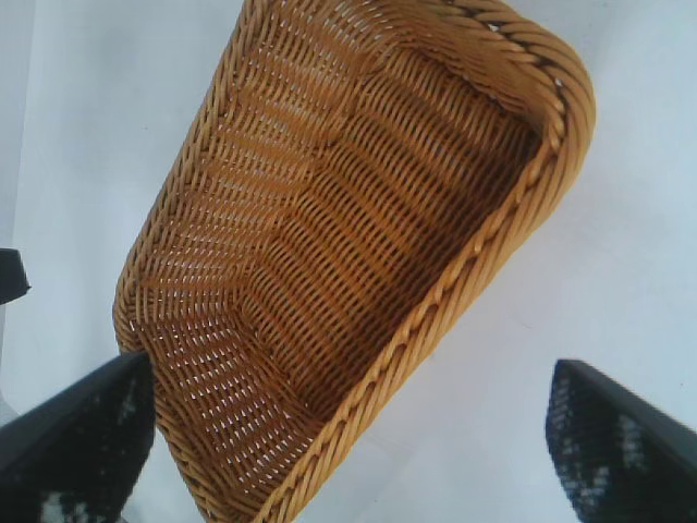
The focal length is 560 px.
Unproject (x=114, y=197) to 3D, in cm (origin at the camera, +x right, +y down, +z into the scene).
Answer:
(-21.6, -5.2, 50.2)

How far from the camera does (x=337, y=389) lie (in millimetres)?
341

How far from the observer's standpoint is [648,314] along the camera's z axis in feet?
0.79

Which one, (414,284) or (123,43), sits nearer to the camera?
(414,284)

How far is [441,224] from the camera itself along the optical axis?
0.981ft

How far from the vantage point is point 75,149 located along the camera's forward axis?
54.5 cm

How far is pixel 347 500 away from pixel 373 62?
0.26 meters

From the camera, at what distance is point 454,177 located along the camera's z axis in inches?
11.61

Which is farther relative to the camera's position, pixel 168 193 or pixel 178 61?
pixel 178 61

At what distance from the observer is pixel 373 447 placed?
32.7 centimetres

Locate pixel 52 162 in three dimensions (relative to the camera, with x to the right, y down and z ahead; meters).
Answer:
(-0.310, -0.095, 0.572)

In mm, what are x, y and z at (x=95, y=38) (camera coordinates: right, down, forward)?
(-245, -204, 524)

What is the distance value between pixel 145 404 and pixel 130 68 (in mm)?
448

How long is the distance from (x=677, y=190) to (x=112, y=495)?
23.4 centimetres

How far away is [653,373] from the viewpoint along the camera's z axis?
240 millimetres

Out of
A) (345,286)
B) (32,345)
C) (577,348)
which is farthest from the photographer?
(32,345)

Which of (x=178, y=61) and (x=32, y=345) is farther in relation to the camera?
(x=32, y=345)

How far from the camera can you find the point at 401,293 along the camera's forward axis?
31.5 centimetres

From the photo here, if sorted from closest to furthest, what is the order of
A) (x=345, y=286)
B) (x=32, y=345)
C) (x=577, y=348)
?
(x=577, y=348), (x=345, y=286), (x=32, y=345)

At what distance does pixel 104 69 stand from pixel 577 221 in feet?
1.47

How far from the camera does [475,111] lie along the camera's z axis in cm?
28.8

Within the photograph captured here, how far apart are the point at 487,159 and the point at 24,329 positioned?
0.55 meters

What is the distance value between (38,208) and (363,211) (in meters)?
0.43
